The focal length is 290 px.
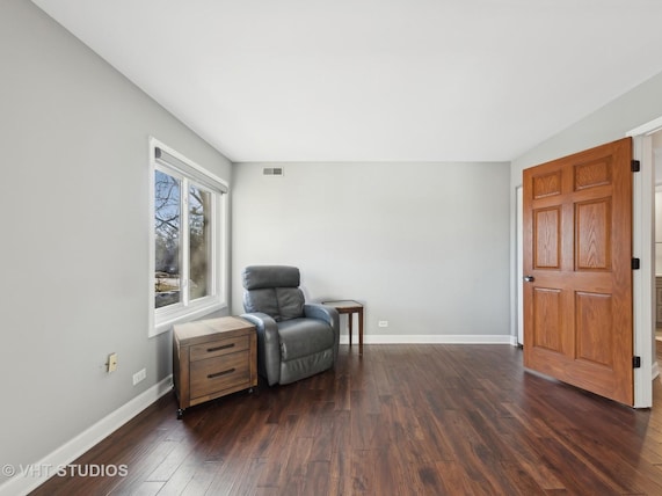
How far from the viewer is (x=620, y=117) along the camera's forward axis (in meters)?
2.37

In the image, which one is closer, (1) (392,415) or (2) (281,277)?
(1) (392,415)

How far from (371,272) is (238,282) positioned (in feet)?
6.05

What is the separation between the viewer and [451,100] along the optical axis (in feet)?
7.91

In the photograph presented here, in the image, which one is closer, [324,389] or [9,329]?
[9,329]

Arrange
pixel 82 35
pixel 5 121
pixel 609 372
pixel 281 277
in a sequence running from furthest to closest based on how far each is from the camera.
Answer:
pixel 281 277, pixel 609 372, pixel 82 35, pixel 5 121

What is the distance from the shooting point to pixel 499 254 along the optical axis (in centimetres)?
401

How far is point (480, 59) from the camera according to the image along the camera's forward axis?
6.24 ft

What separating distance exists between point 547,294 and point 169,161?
3770 mm

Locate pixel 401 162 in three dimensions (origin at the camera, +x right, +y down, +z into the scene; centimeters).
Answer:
(98, -117, 406)

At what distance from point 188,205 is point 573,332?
3.89 m

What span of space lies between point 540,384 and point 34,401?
3697 millimetres

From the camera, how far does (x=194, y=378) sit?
2229 mm

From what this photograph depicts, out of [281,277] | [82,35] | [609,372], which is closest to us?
[82,35]

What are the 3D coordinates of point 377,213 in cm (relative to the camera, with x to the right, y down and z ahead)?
(64, -47, 406)

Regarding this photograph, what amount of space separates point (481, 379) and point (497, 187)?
2.57 m

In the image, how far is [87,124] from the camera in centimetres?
182

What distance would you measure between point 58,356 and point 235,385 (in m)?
1.21

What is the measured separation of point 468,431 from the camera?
198 centimetres

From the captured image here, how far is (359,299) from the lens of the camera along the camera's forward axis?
13.3 ft

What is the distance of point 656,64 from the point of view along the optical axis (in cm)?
197

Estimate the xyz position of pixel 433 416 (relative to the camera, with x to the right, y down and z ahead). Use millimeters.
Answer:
(755, 1249, 2171)
